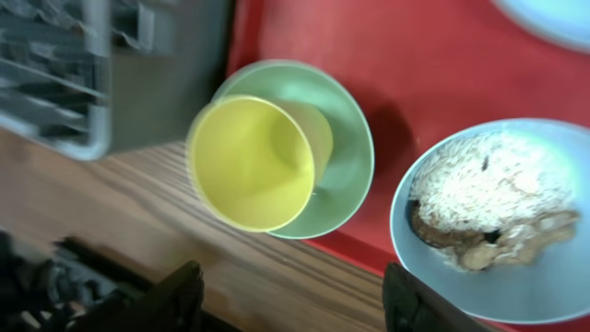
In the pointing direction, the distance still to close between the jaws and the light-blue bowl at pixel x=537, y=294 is 6 cm.
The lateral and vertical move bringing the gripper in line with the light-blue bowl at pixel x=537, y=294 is 15 cm right and 8 cm down.
